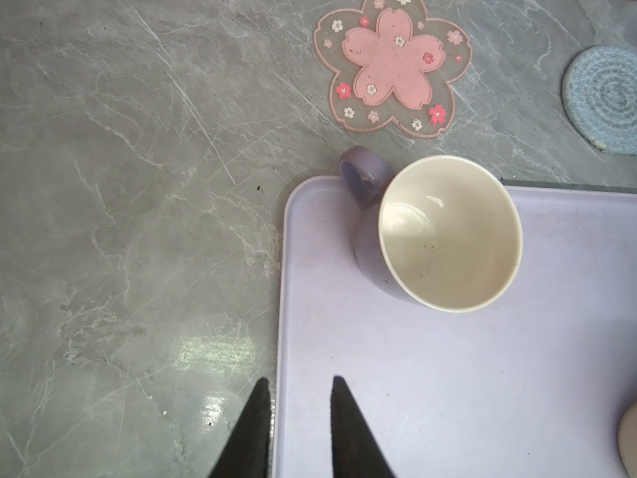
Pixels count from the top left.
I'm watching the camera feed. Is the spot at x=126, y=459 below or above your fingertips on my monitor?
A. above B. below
B
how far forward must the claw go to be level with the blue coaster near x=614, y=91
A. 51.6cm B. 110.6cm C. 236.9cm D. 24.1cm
D
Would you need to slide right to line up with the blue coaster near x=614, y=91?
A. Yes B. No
A
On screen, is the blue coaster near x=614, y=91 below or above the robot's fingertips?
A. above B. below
A
